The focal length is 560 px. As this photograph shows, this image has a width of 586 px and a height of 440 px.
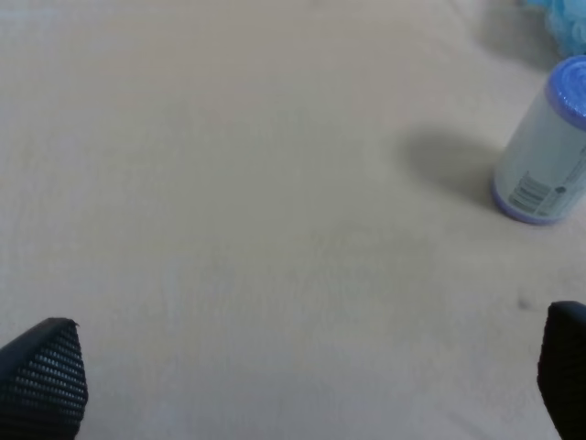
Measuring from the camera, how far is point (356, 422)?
0.348 metres

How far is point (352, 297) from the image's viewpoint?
39.2 cm

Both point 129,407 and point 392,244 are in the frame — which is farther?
point 392,244

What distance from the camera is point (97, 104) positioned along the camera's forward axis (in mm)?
480

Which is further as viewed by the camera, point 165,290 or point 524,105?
point 524,105

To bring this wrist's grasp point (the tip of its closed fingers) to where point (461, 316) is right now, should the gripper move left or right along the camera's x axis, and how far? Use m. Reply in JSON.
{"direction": "right", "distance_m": 0.111}

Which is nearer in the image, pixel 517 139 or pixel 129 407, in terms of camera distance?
pixel 129 407

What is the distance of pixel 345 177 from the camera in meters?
0.449

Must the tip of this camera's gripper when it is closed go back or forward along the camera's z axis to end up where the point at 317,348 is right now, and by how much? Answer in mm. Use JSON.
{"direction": "forward", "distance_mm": 252}

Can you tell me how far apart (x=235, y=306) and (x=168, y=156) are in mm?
144

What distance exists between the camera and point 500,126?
48.5 cm

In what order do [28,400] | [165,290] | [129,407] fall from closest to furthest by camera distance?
[28,400]
[129,407]
[165,290]

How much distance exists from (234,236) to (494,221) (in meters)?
0.199

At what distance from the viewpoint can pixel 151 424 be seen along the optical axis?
1.124 feet

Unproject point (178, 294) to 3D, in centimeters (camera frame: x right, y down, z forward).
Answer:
(-8.2, 5.1, 38.9)

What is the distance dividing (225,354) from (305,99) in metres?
0.238

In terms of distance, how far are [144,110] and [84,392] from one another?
1.286 feet

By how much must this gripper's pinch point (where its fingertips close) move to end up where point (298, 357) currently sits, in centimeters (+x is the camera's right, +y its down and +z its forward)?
(-0.2, 6.2, 24.8)

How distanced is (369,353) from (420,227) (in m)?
0.109

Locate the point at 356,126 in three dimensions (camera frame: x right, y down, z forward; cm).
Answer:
(5.2, -8.1, 47.9)

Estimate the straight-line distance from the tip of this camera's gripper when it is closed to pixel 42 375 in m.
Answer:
0.053

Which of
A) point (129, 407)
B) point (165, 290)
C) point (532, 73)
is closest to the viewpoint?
point (129, 407)

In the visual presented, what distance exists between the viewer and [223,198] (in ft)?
1.422

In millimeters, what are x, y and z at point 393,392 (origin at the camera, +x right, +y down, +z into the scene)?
(62, 109, 358)

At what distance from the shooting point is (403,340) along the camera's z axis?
377mm

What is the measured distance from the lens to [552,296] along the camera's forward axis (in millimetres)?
399

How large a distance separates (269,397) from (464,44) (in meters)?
0.380
